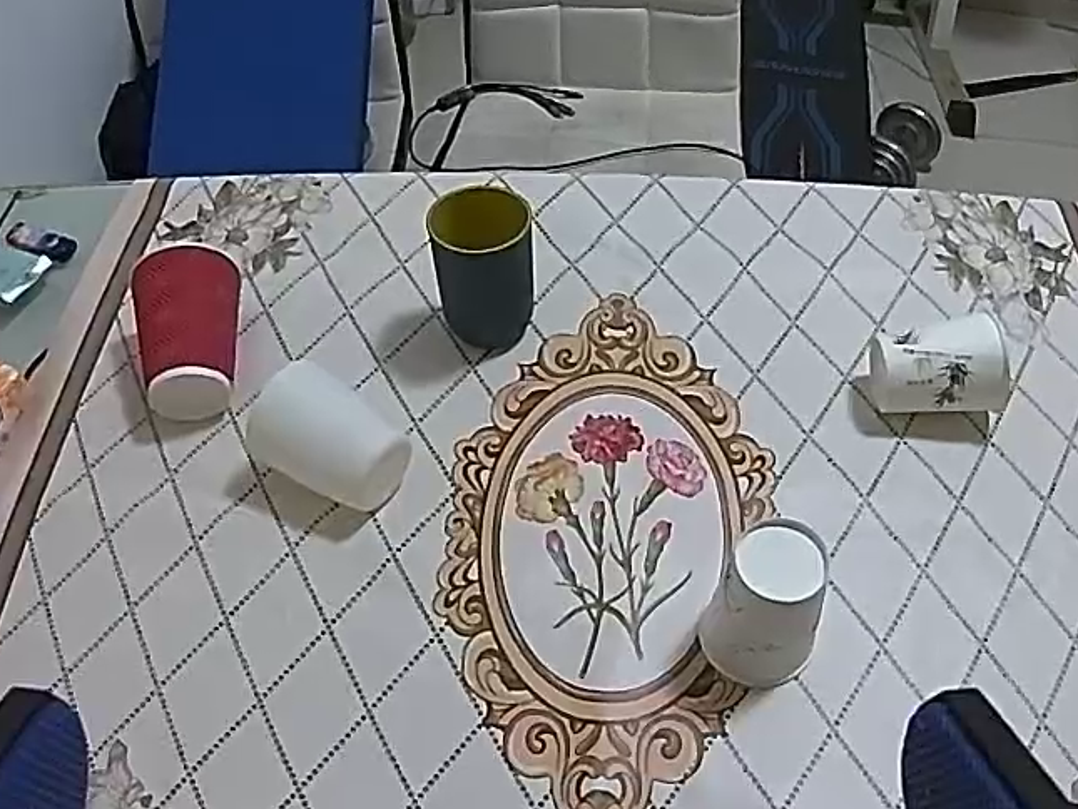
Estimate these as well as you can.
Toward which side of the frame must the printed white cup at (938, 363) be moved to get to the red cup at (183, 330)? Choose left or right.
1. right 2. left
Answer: 2. left
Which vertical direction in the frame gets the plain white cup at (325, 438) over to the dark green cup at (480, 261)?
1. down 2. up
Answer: 2. up
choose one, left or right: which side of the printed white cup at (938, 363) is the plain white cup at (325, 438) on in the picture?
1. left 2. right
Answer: 1. left
